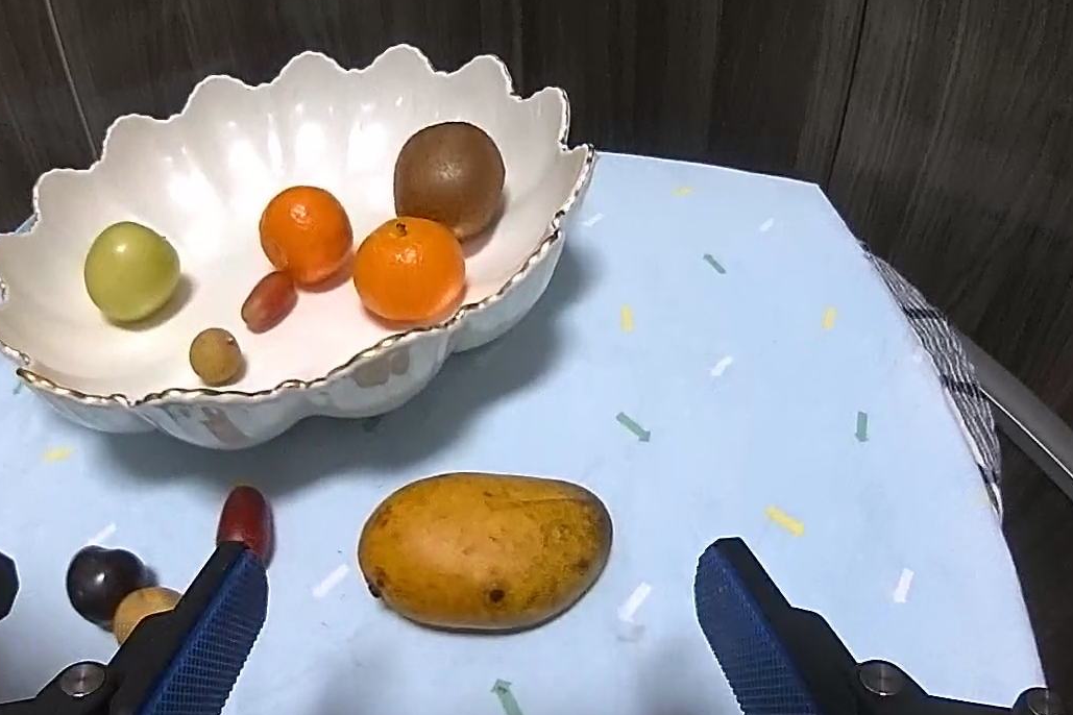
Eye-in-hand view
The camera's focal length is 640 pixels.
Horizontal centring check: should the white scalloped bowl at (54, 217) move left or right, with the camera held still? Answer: Right
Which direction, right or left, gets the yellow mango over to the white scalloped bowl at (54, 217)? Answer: Left
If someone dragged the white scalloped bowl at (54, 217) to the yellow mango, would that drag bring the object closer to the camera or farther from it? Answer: Closer
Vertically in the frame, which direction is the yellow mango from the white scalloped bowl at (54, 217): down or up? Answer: Down
